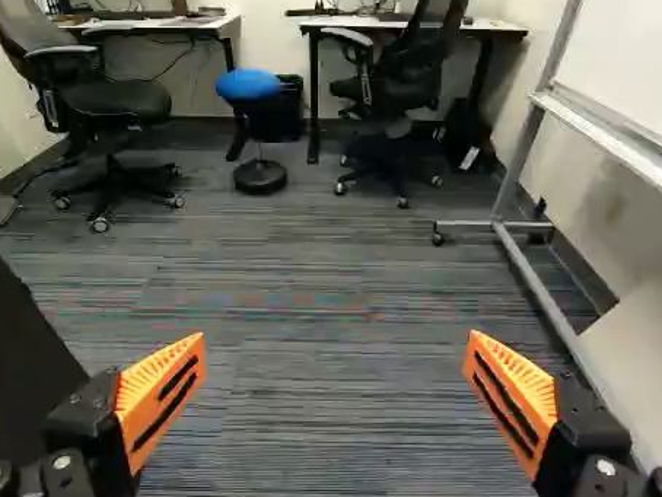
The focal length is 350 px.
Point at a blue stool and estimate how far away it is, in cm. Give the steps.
Position in the image: (251, 91)
Edges: (249, 68), (253, 192)
Size in the image = √((253 − 249)² + (192 − 68)²) = 124 px
Physical size ≈ 60.6 cm
Distance = focal length × physical size / size in the image = 350 × 60.6 / 124 = 171.0 cm
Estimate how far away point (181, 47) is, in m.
2.374
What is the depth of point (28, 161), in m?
2.115
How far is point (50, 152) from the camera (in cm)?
226.0
